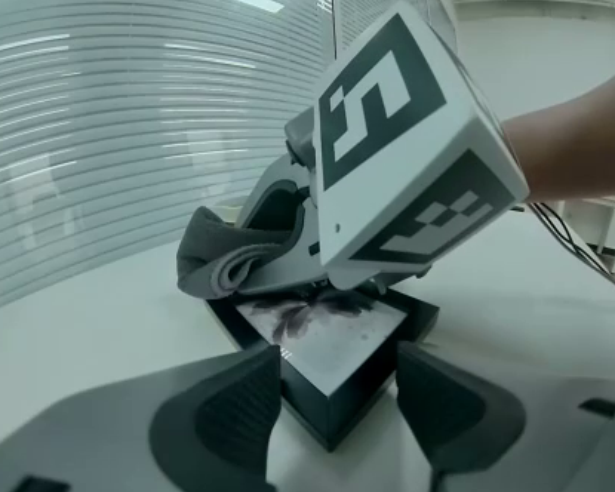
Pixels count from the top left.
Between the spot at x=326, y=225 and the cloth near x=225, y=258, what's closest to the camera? The spot at x=326, y=225
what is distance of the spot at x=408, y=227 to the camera 6.1 centimeters
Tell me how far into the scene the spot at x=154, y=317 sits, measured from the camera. 18.8 centimeters
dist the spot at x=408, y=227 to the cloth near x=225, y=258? 12.4 centimeters
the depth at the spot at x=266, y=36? 38.7 centimeters
